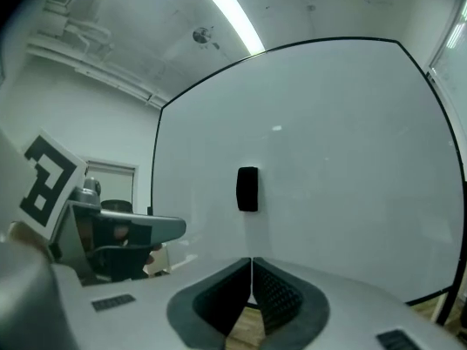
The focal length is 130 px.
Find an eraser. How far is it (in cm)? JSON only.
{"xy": [247, 188], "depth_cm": 31.7}
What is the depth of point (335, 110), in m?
0.27
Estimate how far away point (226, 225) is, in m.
0.37
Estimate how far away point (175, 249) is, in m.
0.46
